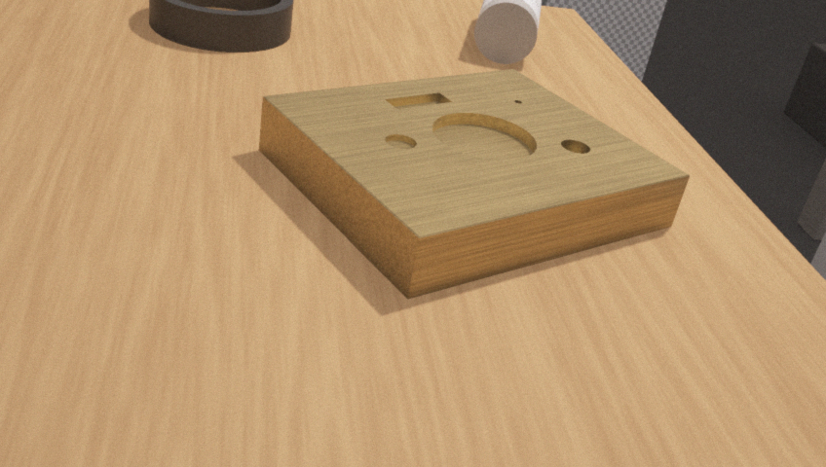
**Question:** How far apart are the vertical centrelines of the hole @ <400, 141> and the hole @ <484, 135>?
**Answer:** About 0.045 m.

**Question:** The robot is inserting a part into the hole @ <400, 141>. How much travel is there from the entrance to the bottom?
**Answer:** About 0.003 m.

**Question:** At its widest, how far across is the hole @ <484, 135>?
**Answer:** About 0.051 m.

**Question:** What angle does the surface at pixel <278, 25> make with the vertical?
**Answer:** About 0°.

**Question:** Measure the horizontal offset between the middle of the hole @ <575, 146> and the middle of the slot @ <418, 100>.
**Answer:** About 0.083 m.

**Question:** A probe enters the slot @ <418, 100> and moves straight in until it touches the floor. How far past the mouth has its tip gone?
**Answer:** About 0.005 m.

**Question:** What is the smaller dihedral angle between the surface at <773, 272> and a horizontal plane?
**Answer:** About 0°.

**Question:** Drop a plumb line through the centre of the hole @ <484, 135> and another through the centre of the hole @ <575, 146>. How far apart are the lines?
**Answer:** About 0.046 m.

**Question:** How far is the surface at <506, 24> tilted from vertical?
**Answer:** About 0°.

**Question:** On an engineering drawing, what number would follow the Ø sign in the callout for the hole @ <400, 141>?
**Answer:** About 0.015 m.

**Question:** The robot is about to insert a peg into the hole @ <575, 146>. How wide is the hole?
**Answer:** About 0.015 m.

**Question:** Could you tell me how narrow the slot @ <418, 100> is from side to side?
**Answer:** About 0.012 m.

